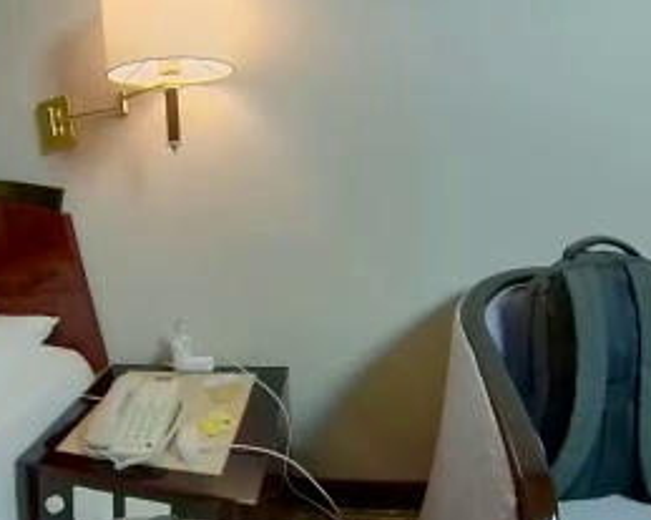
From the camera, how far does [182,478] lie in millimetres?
532

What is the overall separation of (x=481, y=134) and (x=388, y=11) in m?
0.306

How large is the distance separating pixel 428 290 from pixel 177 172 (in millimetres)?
629

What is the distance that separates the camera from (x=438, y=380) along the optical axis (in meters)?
0.962

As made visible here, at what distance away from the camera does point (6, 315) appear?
0.882m

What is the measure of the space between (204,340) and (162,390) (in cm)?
23.9

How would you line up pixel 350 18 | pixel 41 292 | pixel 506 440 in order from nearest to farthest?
pixel 506 440
pixel 350 18
pixel 41 292

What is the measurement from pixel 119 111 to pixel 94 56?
157mm

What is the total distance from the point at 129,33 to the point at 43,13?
18.18 inches

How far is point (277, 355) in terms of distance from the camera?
3.097 ft

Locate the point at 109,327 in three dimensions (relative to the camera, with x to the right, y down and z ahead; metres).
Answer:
(-0.589, 0.181, 0.925)

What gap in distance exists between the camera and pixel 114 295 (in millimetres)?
901

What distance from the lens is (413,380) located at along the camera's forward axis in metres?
0.962

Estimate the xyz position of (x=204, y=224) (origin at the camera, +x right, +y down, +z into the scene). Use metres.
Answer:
(-0.273, -0.088, 0.865)

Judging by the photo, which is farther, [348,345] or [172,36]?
[348,345]

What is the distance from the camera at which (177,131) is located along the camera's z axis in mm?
699

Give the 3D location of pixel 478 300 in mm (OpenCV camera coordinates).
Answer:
(300, 71, 778)

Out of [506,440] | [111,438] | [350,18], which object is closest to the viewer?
[506,440]

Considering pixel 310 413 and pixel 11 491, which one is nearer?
pixel 11 491

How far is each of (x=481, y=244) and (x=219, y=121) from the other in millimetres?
624

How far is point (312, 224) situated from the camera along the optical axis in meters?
0.872

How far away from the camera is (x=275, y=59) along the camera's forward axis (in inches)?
31.10
